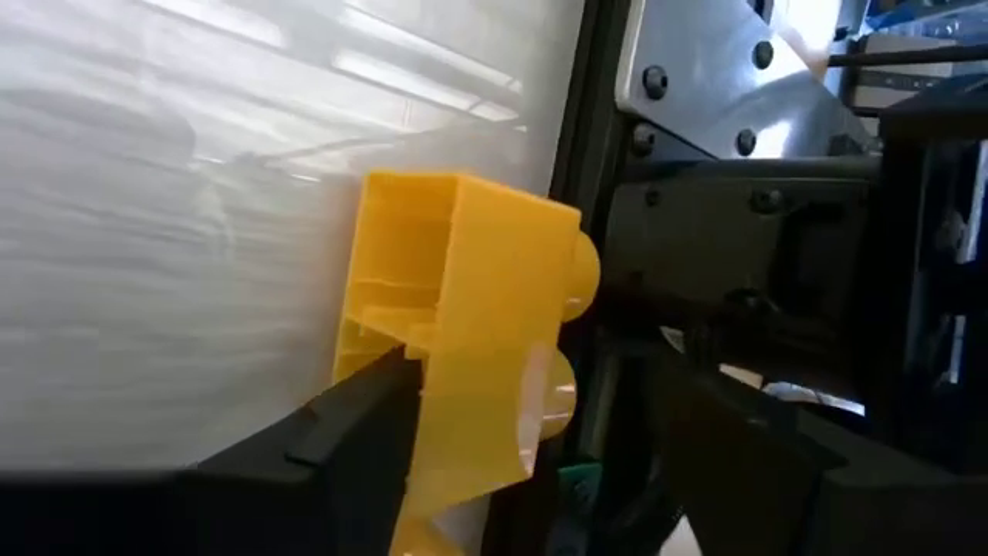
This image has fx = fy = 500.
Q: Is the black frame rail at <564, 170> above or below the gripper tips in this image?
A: In the image, the black frame rail at <564, 170> is above the gripper tips.
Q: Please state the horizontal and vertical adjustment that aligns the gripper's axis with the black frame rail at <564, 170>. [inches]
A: The gripper should go 0.4 inches right and 1.3 inches up.
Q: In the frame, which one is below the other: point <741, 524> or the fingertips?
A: Point <741, 524> appears below the fingertips in the frame.
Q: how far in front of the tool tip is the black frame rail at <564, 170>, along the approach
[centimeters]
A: Roughly 5.3 centimeters ahead of the tips.
